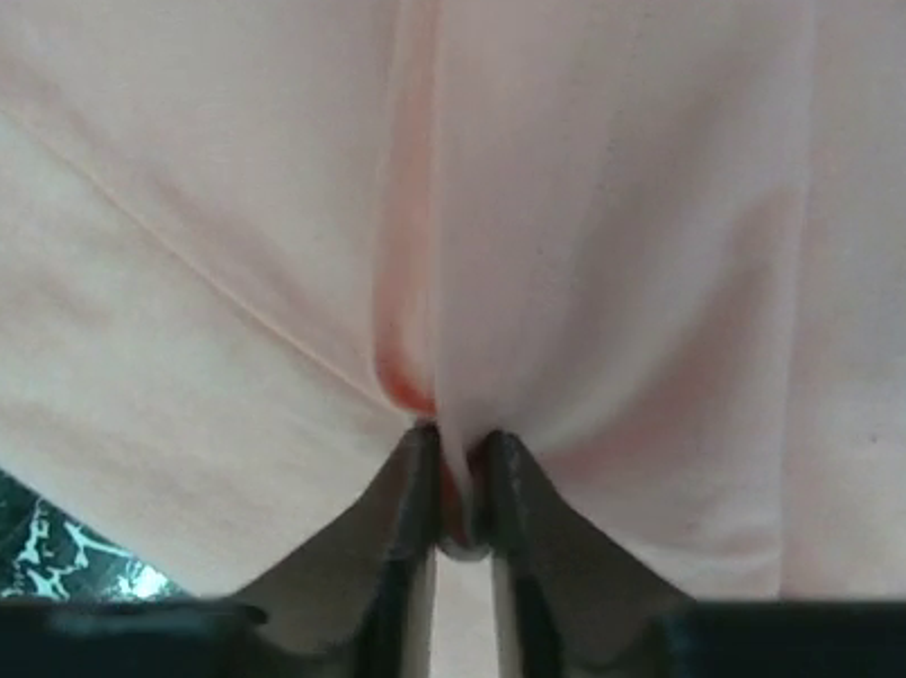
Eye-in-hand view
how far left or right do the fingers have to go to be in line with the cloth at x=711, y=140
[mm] right 36 mm
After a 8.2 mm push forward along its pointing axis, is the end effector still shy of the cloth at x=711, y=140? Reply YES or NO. YES
